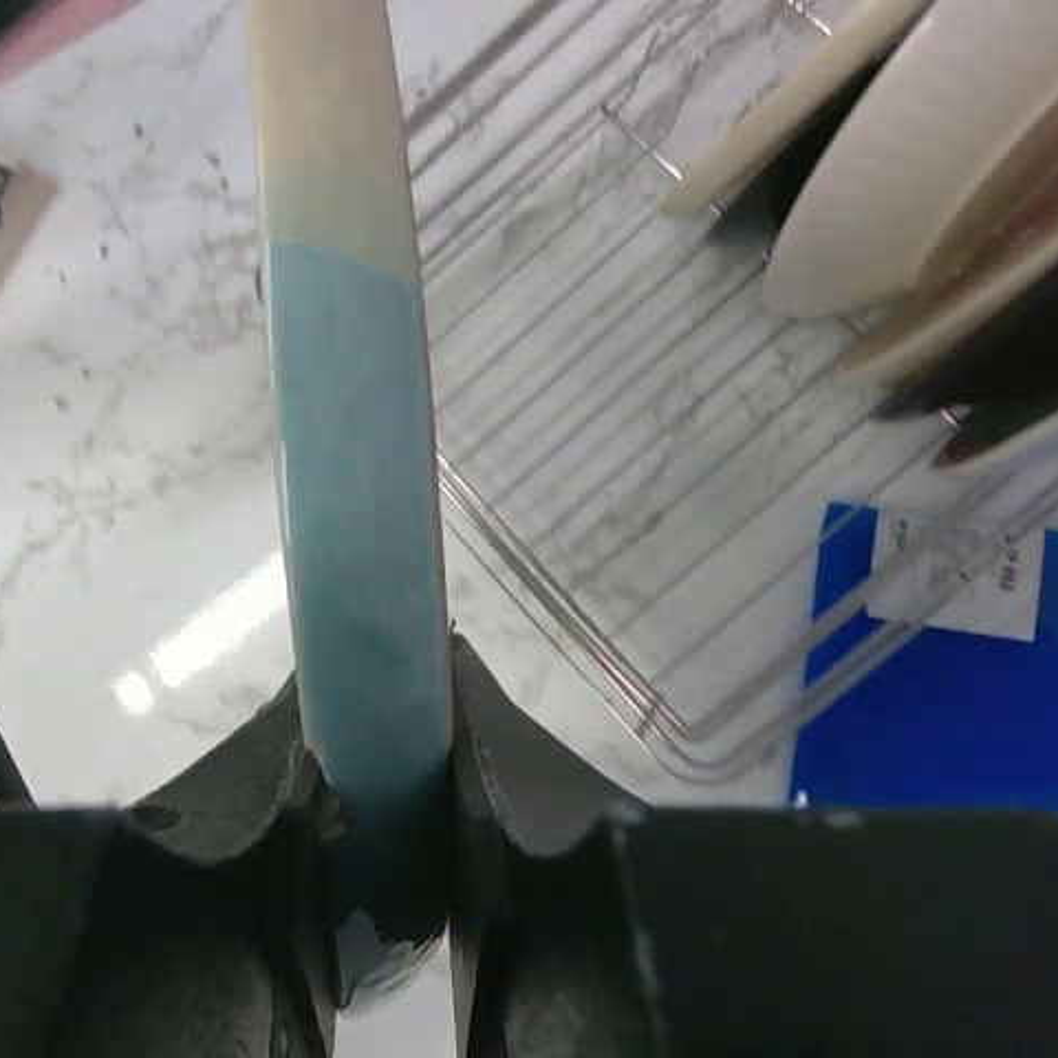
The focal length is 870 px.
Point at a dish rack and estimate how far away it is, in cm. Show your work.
Position in the image: (653, 439)
Edge pixels: (472, 58), (942, 602)
Size in pixels = sqrt((942 - 472)^2 + (602 - 58)^2) = 719 px
Real size: about 40.1 cm
Distance from the camera = focal length * real size / size in pixels = 870 * 40.1 / 719 = 48.5 cm
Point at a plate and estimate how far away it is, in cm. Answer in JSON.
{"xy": [995, 93], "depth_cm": 27.5}
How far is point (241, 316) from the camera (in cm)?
52.9
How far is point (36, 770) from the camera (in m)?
0.51
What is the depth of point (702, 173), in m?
0.33
